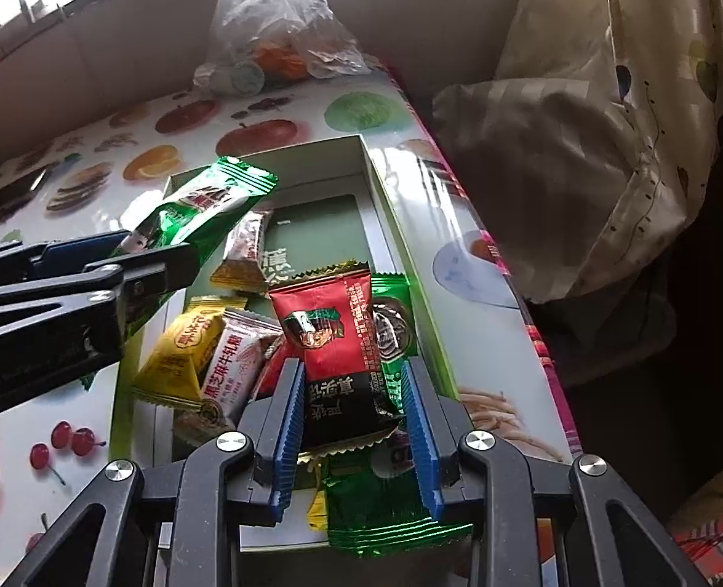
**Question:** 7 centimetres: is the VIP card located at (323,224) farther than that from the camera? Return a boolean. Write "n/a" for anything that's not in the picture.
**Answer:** n/a

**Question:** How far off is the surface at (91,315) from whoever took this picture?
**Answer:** Approximately 8 centimetres.

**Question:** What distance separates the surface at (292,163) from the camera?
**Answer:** Approximately 26 centimetres.

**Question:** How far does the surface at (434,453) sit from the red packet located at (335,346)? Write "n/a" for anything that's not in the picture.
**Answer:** Approximately 5 centimetres.

